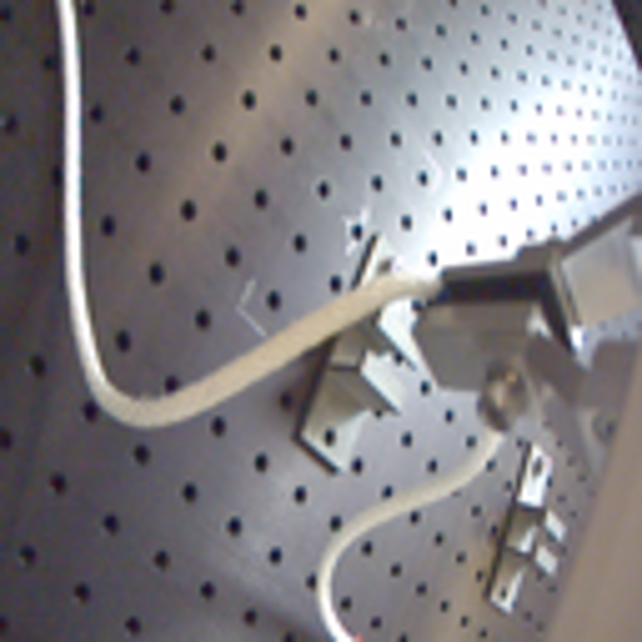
Q1. Who's farther from the camera here, the silver forked bracket near [353, 403] or pixel [122, 348]?
A1. The silver forked bracket near [353, 403]

Q2. Depth estimate for pixel [473, 183], please. (in m)
A2. Roughly 0.315 m

Q3. Distance from camera: which is greater, pixel [198, 62] or pixel [52, 62]?
A3. Pixel [198, 62]

